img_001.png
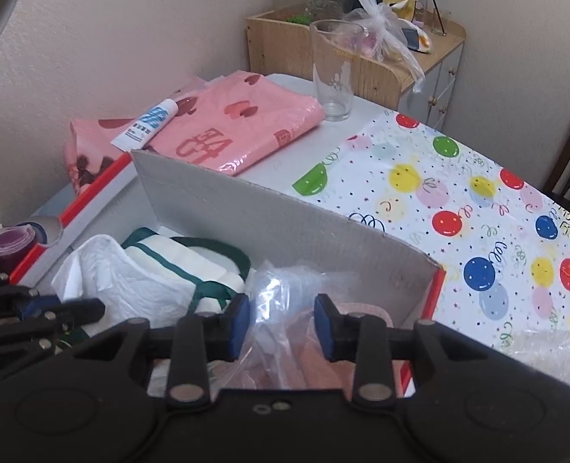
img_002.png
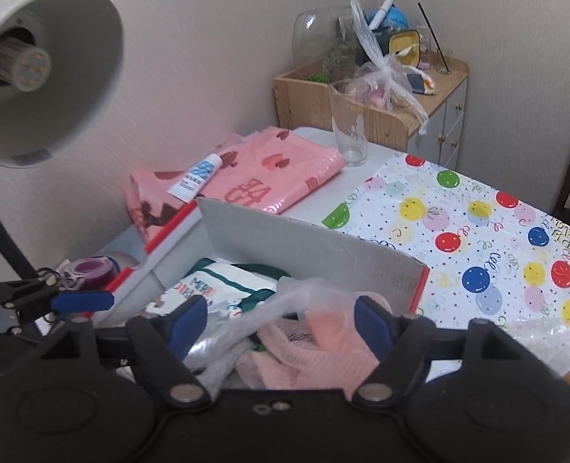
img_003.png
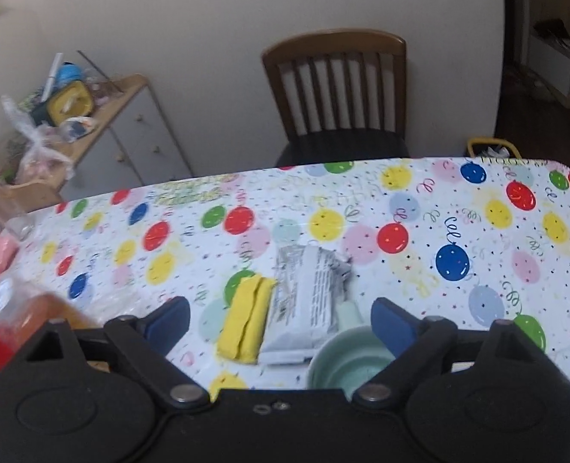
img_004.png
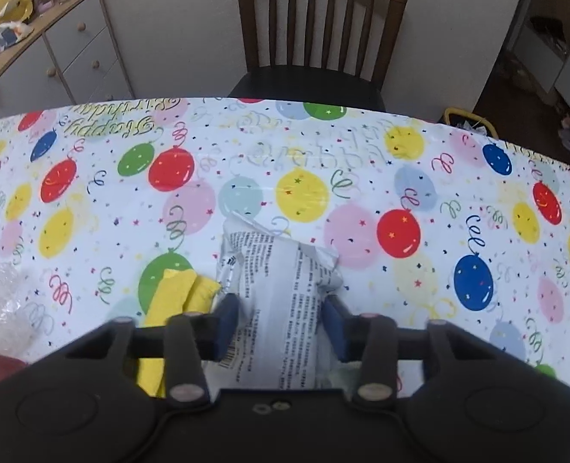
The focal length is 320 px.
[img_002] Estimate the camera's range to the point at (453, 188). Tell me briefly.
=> It's about 495 mm away.
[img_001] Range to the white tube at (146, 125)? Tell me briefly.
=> 446 mm from the camera.
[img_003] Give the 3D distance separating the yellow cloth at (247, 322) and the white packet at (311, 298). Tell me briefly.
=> Straight line: 72 mm.
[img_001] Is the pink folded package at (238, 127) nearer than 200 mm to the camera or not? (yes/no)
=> No.
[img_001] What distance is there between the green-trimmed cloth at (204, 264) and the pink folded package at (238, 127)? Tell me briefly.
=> I'd say 244 mm.
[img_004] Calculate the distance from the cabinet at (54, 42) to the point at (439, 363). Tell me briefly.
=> 914 mm or so.
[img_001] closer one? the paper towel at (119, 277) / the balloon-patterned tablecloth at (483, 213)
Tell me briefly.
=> The paper towel is closer.
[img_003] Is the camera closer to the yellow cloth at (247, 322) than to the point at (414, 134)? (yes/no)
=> Yes.
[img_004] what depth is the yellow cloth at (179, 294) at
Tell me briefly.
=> Roughly 188 mm.
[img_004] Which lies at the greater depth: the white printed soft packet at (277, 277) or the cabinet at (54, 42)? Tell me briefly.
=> Looks like the cabinet.
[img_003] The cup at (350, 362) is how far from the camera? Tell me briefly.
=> Somewhere near 241 mm.
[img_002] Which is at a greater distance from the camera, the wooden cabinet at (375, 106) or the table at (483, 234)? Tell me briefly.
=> It's the wooden cabinet.
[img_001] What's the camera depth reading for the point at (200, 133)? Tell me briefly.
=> About 443 mm from the camera.
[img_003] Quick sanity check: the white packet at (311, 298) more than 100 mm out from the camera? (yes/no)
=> Yes.
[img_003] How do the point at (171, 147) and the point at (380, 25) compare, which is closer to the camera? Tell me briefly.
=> The point at (380, 25) is in front.
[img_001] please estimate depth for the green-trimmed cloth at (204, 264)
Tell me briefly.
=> About 267 mm.
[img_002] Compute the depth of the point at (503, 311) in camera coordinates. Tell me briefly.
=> It's roughly 324 mm from the lens.
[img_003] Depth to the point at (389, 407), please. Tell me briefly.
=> 54 mm.
